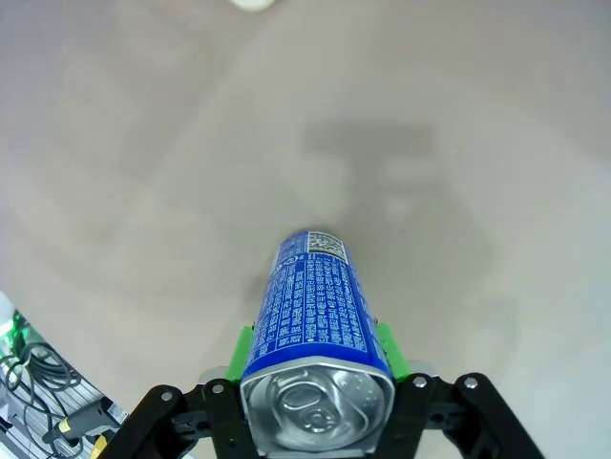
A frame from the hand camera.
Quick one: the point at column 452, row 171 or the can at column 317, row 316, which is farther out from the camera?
point at column 452, row 171

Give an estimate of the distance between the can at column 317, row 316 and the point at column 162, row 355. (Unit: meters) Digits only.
0.196

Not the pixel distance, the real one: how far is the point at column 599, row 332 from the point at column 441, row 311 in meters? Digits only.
0.164

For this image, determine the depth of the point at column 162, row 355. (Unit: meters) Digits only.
0.248

